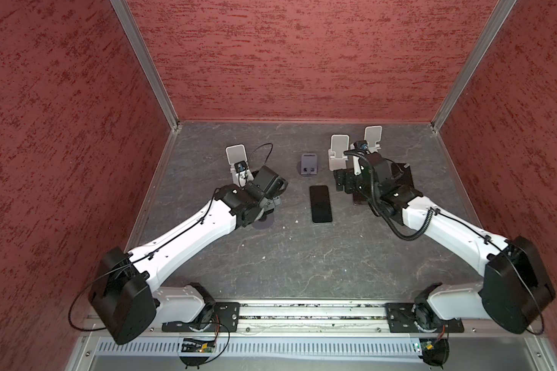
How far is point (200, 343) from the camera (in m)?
0.73
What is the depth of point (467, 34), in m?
0.95
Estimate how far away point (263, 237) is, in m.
0.90
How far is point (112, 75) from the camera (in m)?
0.85
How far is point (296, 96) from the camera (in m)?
1.15
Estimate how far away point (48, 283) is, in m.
0.64
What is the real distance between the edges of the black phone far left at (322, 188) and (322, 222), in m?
0.13
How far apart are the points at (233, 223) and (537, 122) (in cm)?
85.5
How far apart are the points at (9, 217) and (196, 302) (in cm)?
40.8
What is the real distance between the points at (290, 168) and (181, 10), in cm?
65.5
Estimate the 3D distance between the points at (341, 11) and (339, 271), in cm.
81.3
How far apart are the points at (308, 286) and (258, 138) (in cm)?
61.5
